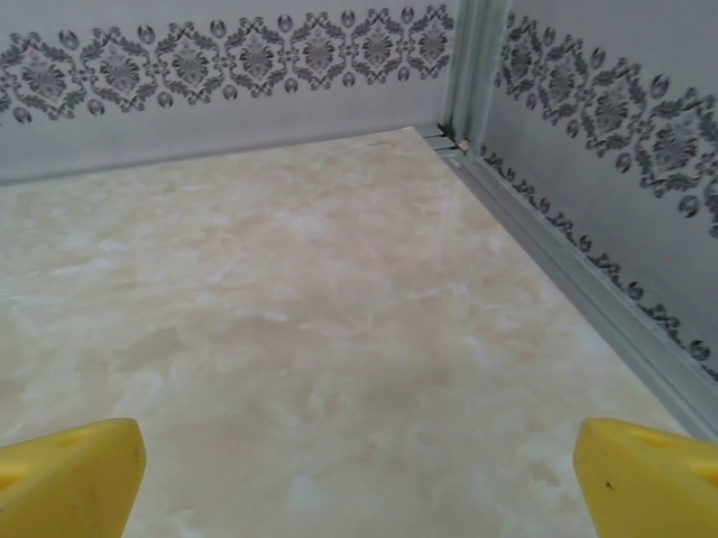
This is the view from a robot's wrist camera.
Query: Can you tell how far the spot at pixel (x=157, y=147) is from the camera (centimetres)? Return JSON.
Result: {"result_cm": 45.4}
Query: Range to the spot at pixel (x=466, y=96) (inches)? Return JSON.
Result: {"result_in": 19.3}
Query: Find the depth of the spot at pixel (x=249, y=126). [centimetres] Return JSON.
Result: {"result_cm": 47.3}
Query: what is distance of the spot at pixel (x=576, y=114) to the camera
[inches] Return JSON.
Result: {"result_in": 14.8}
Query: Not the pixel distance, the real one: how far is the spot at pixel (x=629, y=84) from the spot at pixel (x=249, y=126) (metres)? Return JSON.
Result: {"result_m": 0.353}
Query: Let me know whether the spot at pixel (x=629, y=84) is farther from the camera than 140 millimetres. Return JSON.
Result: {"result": true}
